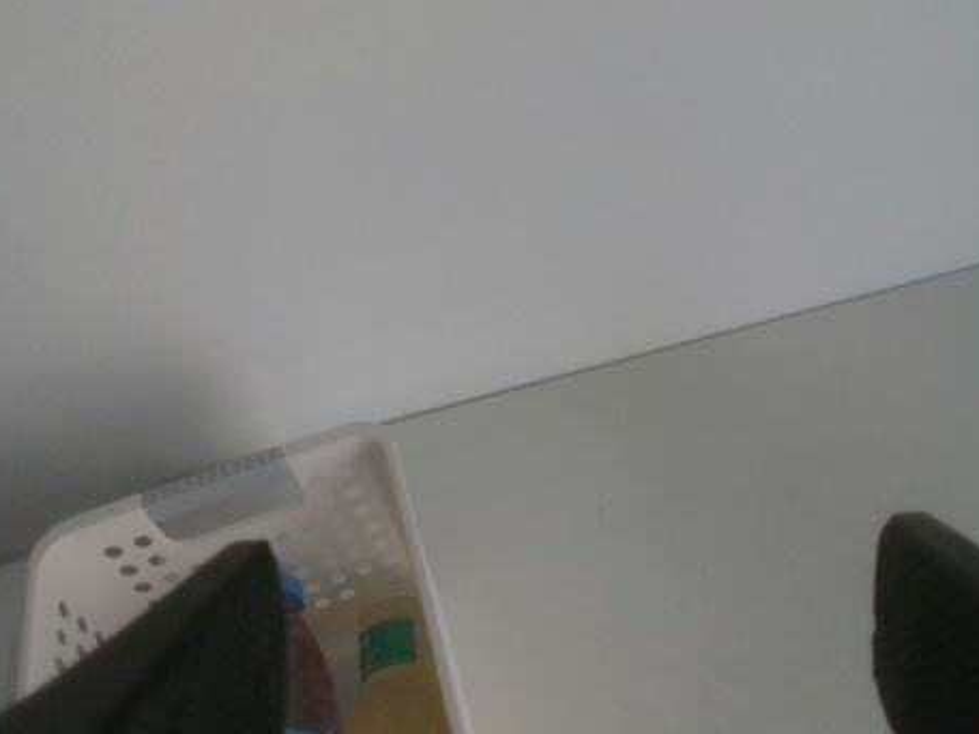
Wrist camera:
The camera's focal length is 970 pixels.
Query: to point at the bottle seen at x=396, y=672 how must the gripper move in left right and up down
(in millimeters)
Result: Depth aside, aligning with the bottle seen at x=396, y=672 needs a move of 85 mm left and 249 mm down.
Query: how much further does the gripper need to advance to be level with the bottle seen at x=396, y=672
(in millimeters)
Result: Ignoring sideways offset, the bottle seen at x=396, y=672 is ahead of the fingertips along the tool axis by 291 mm.
